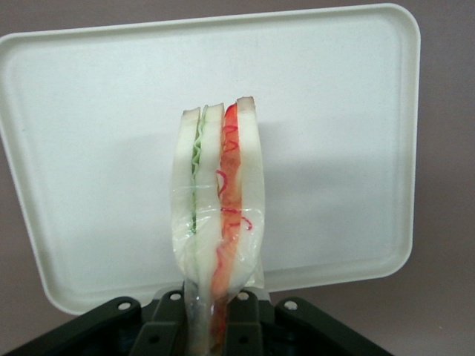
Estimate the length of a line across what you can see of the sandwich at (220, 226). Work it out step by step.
Real size ≈ 4.2 cm
Edge pixels: (171, 226), (263, 226)
Apparent size = 263 − 171 = 92 px
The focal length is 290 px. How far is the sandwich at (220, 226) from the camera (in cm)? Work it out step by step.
Distance = focal length × real size / apparent size = 290 × 4.2 / 92 = 13.2 cm
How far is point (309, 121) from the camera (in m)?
0.277
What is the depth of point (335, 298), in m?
0.321
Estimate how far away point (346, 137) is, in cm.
28.2
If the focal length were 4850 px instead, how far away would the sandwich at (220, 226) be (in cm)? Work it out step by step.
Distance = focal length × real size / apparent size = 4850 × 4.2 / 92 = 221.4 cm
